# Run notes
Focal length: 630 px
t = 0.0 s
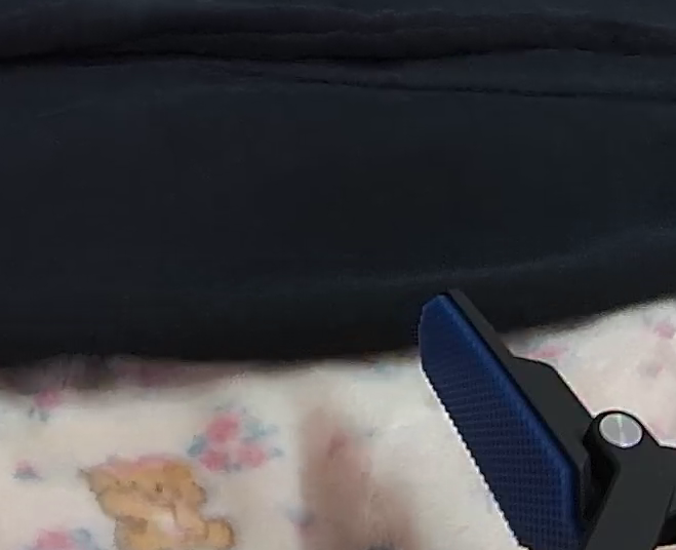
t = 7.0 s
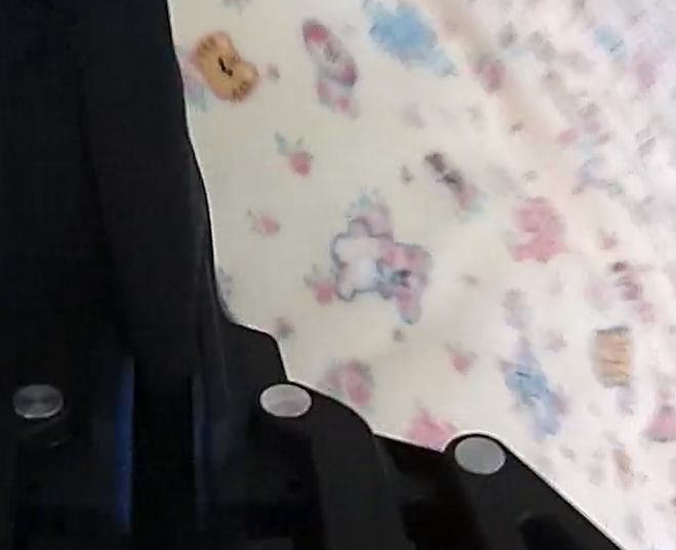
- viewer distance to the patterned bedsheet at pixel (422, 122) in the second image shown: 23.5 centimetres.
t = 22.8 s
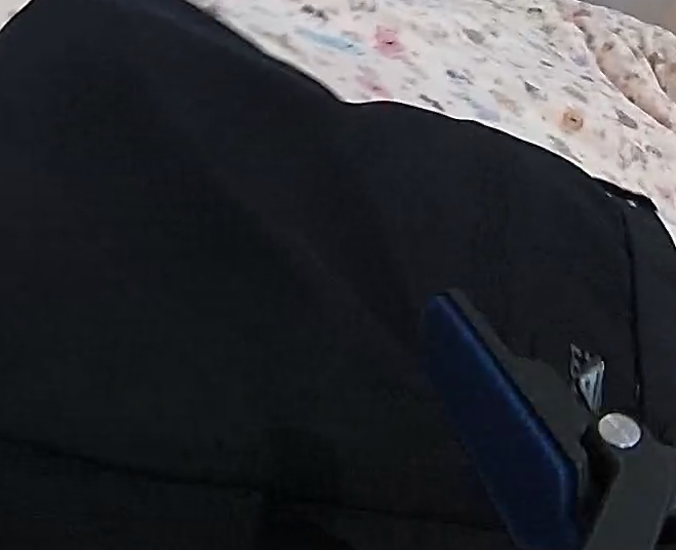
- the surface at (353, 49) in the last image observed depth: 43.8 centimetres.
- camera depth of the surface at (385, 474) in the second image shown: 7.4 centimetres.
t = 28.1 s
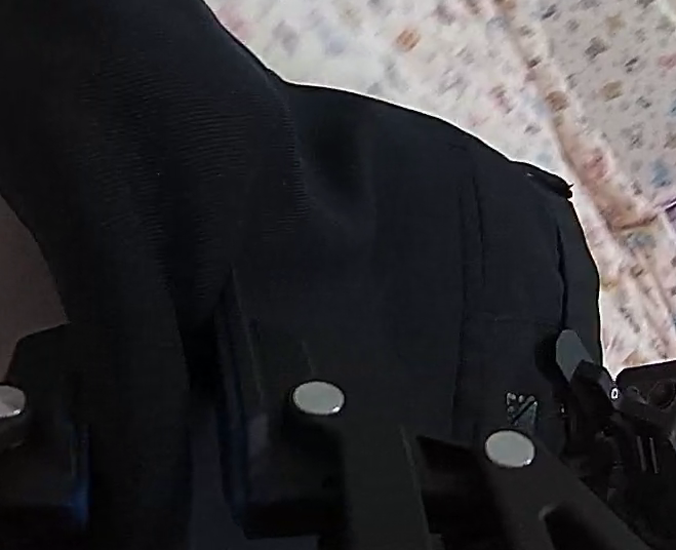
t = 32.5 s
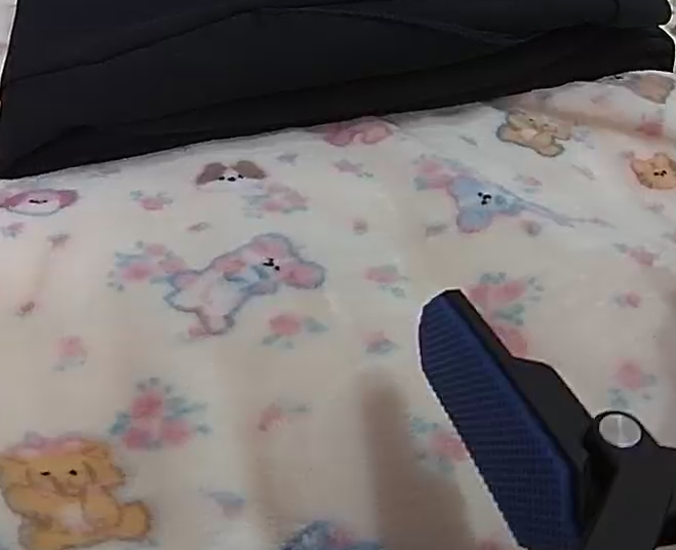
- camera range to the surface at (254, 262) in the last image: 17.2 centimetres.
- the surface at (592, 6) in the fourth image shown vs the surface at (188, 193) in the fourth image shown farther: The surface at (592, 6) in the fourth image shown.
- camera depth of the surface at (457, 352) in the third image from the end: 11.3 centimetres.
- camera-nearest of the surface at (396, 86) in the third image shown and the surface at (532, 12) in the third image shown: The surface at (396, 86) in the third image shown.
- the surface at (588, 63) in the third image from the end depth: 98.9 centimetres.
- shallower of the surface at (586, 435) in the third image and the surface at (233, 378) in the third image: The surface at (586, 435) in the third image.
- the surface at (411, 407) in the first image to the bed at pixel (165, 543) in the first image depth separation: 3.9 centimetres.
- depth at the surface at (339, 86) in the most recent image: 22.8 centimetres.
